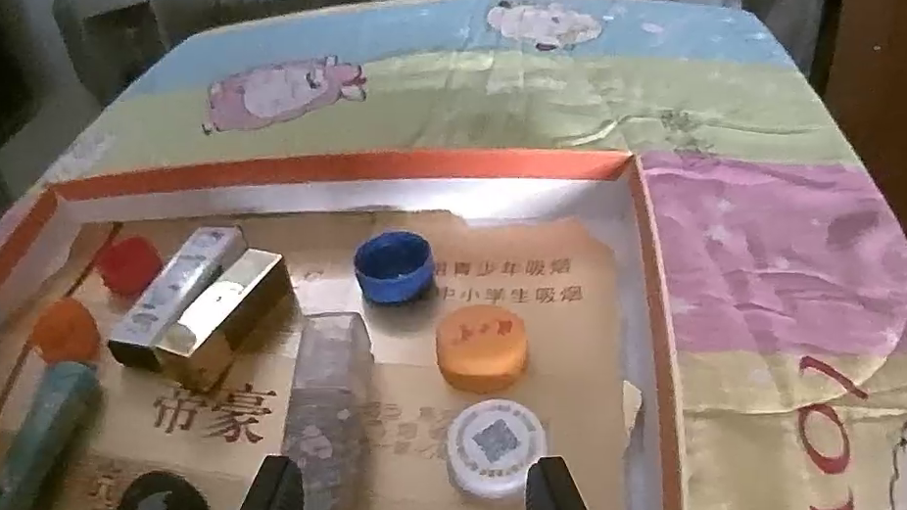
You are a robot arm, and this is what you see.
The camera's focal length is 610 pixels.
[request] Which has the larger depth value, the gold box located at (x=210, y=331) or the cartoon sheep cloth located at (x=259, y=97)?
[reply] the cartoon sheep cloth
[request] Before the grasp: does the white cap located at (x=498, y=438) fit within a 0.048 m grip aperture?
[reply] yep
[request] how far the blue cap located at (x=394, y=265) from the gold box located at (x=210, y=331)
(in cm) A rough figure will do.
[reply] ~7 cm
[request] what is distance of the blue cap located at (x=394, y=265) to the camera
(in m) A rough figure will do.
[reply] ~0.23 m
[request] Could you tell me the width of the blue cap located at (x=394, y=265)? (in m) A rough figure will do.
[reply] ~0.03 m
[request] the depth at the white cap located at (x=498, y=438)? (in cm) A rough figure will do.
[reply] ~17 cm
